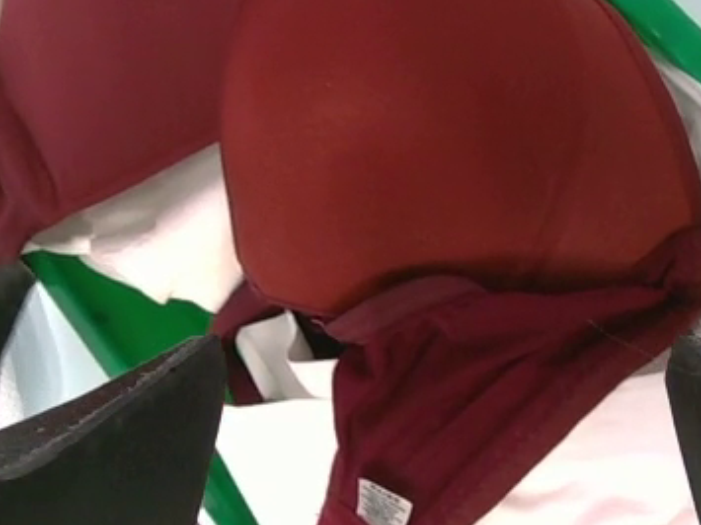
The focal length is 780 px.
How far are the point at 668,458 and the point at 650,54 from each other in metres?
0.11

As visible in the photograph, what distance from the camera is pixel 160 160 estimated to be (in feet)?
0.80

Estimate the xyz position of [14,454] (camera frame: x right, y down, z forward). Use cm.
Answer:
(-3.9, 2.3, 9.6)

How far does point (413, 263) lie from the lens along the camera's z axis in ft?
0.66

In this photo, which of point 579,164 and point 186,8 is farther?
point 186,8

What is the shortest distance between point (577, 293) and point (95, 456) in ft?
0.41

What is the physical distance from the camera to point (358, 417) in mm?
212

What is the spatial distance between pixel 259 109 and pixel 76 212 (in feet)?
0.25

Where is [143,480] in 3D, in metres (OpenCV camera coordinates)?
(-0.030, 0.032, 0.118)

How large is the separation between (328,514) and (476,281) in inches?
3.65

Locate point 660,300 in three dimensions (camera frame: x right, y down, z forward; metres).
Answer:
(0.079, 0.010, 0.188)

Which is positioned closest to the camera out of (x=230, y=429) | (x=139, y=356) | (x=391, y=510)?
(x=391, y=510)

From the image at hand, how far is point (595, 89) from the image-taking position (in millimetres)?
184

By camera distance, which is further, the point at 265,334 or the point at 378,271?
the point at 265,334

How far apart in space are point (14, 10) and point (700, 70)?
0.22 meters

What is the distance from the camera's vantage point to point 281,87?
210mm

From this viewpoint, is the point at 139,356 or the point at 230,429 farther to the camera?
the point at 139,356

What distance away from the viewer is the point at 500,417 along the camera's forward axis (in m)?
0.19

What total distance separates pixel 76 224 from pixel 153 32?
71 millimetres

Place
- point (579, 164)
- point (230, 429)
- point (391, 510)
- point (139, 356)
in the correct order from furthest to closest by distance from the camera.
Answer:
point (139, 356) → point (230, 429) → point (391, 510) → point (579, 164)

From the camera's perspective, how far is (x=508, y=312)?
0.19 meters

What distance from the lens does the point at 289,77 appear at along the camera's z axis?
208 mm

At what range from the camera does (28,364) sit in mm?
434
